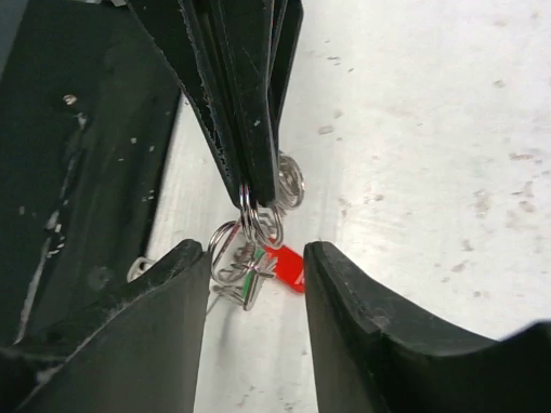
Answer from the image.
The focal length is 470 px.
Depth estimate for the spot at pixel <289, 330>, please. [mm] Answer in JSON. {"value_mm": 305}
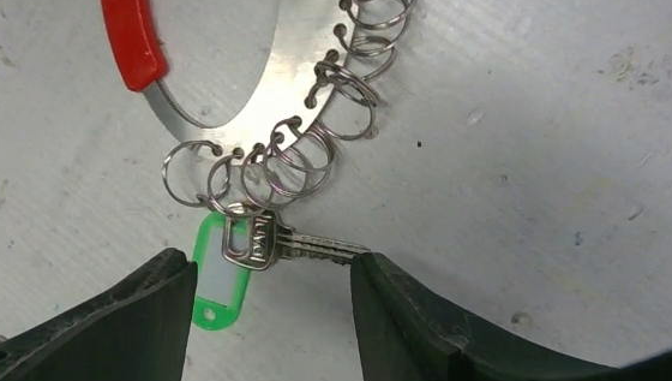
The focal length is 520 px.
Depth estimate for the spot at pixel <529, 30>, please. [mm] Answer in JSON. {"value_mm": 158}
